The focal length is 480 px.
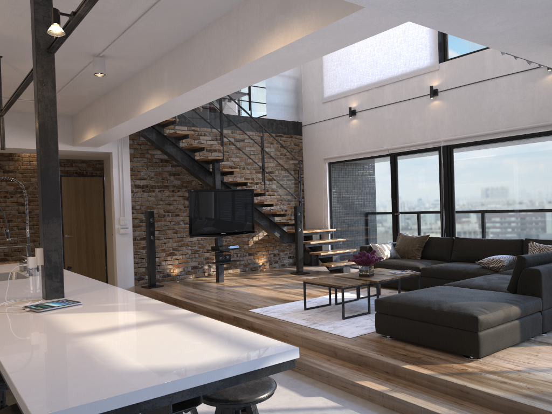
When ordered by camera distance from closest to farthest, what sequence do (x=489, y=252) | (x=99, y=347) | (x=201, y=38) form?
(x=99, y=347) → (x=201, y=38) → (x=489, y=252)

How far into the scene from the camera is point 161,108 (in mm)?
4794

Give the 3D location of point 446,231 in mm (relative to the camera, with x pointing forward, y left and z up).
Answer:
(7338, -2611, -264)

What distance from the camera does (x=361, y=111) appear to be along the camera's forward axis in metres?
8.58

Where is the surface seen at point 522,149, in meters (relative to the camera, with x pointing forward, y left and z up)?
(6.42, -3.31, 0.87)

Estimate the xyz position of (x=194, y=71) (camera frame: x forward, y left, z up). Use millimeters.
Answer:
(4053, 692, 1207)

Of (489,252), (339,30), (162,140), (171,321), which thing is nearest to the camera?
(171,321)

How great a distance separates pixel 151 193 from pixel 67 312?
226 inches

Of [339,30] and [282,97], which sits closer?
[339,30]

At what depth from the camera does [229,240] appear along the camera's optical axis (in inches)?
348

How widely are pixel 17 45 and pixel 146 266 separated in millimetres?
4415

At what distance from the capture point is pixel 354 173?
8864 mm

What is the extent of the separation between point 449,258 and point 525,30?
465 cm

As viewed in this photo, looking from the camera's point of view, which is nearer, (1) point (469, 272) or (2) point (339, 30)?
(2) point (339, 30)

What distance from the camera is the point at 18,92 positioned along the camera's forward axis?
11.7 feet

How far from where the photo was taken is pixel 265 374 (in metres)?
1.55

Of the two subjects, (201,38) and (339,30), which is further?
(201,38)

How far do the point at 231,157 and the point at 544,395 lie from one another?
6.84m

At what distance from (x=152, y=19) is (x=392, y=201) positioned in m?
5.52

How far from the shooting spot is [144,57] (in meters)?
4.57

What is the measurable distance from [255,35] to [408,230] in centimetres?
542

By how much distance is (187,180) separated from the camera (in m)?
8.35

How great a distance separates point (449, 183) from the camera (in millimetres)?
7284
